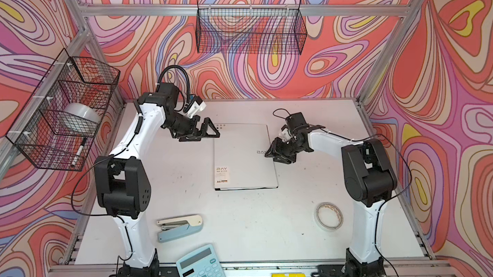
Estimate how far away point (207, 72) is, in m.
1.15
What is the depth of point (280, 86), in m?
1.23
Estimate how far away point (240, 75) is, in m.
1.18
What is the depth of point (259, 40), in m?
1.05
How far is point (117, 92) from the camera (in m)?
1.21
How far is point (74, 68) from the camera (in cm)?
85.4
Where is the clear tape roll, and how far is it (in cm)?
(318, 222), 84.6 cm
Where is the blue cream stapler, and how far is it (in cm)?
(177, 228), 82.2 cm
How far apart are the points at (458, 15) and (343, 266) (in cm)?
82.6
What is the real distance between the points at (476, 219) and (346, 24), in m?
0.76
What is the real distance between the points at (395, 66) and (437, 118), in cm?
31.6
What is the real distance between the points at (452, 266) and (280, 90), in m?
0.88
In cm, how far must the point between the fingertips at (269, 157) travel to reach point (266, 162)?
2.4
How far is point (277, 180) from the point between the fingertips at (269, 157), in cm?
10.1
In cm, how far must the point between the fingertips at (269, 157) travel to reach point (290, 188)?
14.4
